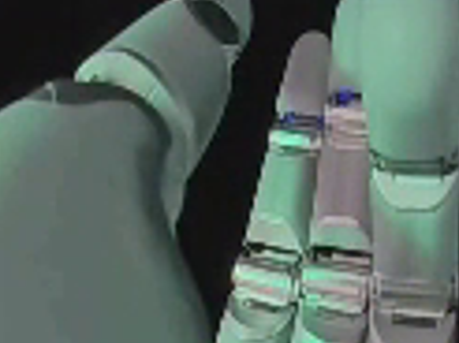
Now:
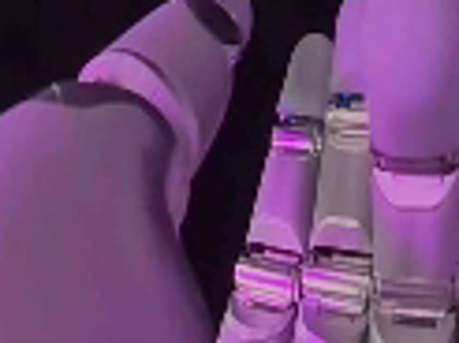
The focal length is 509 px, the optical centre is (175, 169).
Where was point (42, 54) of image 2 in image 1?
[80, 19]
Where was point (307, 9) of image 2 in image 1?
out of view
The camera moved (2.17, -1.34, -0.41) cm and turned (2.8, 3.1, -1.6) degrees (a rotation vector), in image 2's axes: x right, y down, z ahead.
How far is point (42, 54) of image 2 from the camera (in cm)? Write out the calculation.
Match in image 1: (80, 19)
Lens distortion: too large to triangulate
Estimated depth ≈ 68.8 cm
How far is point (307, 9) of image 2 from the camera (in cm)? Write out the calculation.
Match in image 1: out of view, so can't triangulate
Estimated depth ≈ 65.0 cm
